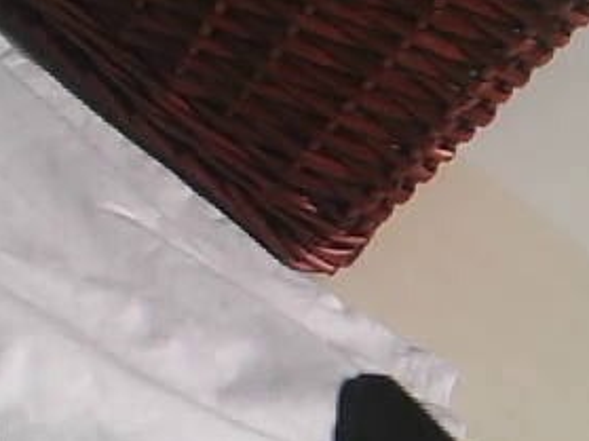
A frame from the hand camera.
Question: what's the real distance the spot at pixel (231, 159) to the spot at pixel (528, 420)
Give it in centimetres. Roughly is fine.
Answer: Looks like 19 cm.

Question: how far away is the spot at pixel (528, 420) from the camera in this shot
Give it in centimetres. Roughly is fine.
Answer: I'd estimate 54 cm.

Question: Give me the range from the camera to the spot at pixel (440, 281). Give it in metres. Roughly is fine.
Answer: 0.59 m or so.

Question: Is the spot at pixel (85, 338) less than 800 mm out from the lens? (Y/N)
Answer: Y

